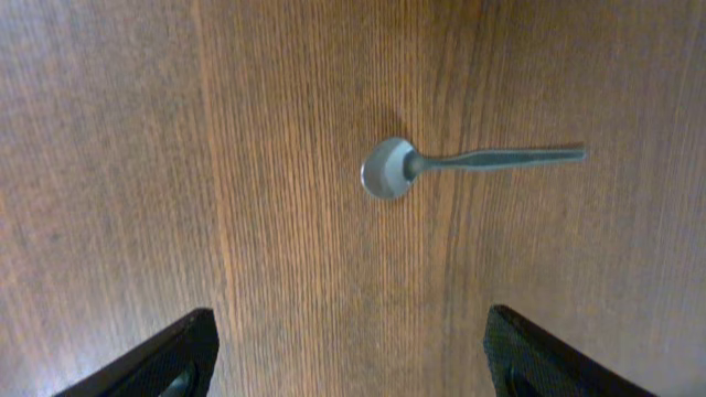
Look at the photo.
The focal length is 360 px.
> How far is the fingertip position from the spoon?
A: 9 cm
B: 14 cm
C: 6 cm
A
